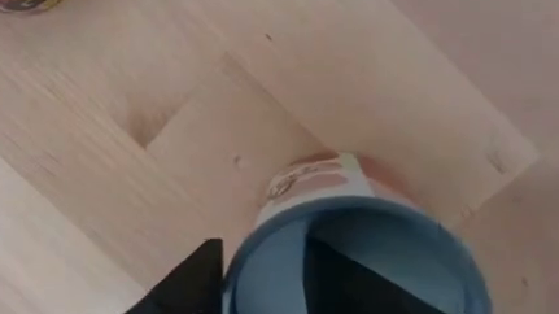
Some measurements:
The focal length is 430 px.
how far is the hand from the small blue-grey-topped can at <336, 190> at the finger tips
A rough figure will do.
1 in

